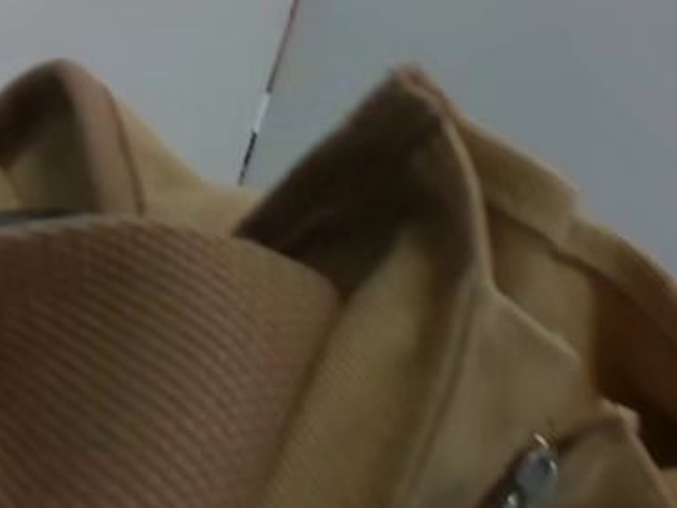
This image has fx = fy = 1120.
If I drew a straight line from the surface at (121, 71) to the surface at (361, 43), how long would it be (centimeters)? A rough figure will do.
Looks like 17 cm.

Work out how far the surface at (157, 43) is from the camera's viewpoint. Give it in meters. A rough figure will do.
0.81 m.

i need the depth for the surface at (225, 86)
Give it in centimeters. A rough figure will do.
Its depth is about 85 cm.

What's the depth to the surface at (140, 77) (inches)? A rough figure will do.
Roughly 32 in from the viewpoint.

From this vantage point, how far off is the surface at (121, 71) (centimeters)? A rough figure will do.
That's 79 cm.

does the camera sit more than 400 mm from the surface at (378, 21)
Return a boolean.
True

